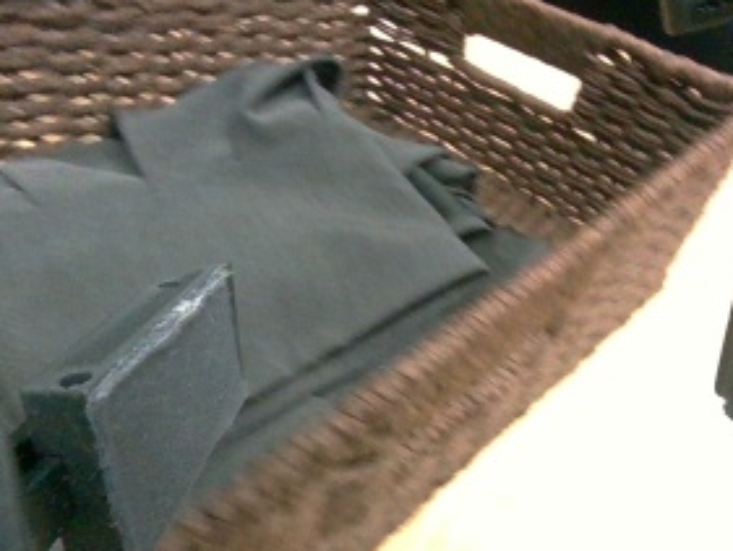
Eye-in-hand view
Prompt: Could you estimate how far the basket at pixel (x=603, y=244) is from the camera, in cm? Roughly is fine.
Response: 17 cm

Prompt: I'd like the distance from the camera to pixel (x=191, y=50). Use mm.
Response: 331 mm

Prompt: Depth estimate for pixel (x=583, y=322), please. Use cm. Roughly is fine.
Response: 22 cm

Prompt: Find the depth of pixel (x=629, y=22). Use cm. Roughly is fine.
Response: 132 cm

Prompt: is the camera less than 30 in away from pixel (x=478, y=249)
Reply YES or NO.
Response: YES

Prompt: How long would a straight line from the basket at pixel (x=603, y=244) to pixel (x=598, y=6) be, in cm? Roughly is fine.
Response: 147 cm

